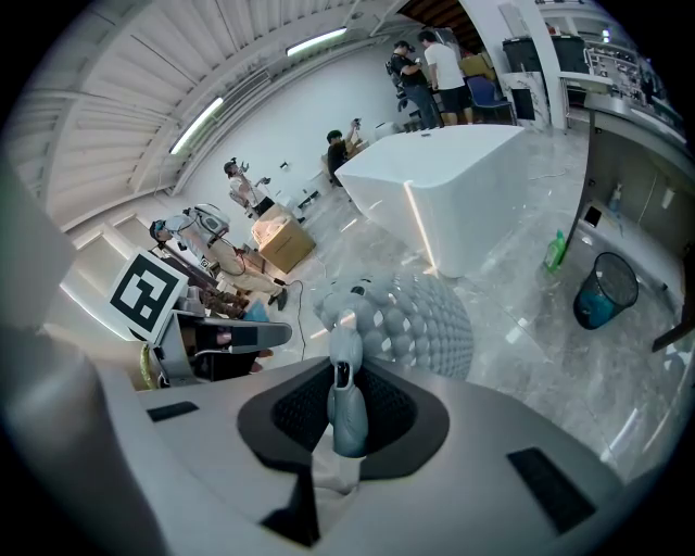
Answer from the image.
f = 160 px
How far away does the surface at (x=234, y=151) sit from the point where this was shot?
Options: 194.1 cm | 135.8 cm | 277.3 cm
277.3 cm
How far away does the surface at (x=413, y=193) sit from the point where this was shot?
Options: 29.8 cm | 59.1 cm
59.1 cm
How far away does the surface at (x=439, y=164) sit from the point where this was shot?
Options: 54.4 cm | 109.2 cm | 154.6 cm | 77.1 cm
54.4 cm
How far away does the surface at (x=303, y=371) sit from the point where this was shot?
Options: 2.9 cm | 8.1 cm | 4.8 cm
8.1 cm
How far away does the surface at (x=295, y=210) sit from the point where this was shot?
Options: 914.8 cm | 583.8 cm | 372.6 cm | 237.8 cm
372.6 cm
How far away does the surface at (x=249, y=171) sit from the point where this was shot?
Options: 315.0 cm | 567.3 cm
315.0 cm
